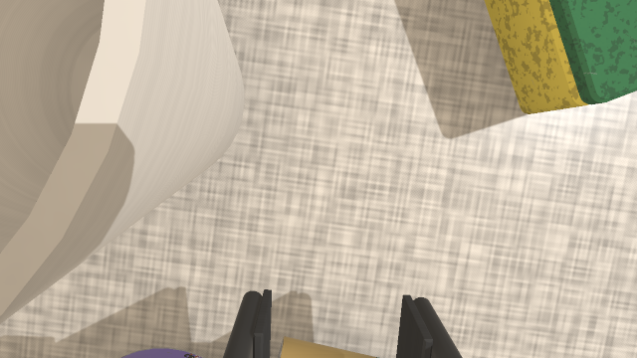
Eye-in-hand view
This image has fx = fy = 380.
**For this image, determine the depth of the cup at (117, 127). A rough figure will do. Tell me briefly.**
The distance between the lens and the cup at (117, 127) is 29mm.

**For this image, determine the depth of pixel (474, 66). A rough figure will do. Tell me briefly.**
The distance between the lens and pixel (474, 66) is 137mm.

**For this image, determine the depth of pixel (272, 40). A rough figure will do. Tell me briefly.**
The distance between the lens and pixel (272, 40) is 136mm.

